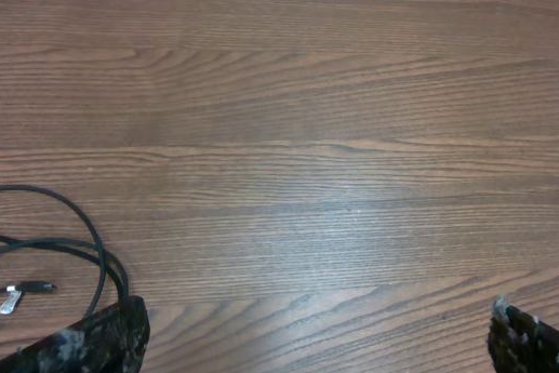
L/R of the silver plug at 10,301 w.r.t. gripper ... left
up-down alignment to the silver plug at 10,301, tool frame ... down 5.4 inches
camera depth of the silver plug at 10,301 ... 11.6 inches
